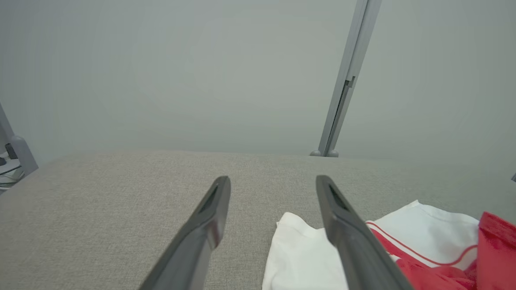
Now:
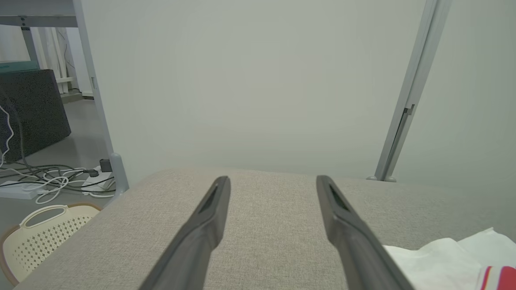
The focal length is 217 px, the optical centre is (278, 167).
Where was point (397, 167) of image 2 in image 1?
[339, 140]
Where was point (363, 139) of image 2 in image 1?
[306, 112]
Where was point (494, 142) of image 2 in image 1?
[426, 114]
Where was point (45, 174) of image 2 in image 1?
out of view
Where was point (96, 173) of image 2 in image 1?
[2, 161]
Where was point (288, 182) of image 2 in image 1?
[217, 163]
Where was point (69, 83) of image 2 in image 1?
out of view
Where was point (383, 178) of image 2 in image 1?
[326, 152]
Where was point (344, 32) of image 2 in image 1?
out of view
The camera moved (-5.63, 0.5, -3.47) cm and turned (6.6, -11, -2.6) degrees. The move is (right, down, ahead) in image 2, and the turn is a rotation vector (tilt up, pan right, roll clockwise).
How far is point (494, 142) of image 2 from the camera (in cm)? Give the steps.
Same point in image 1: (426, 114)
Lens distortion: too large to triangulate
Depth ≈ 71.4 cm
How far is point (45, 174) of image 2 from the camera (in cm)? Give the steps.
Same point in image 1: out of view, so can't triangulate
Depth ≈ 106.4 cm
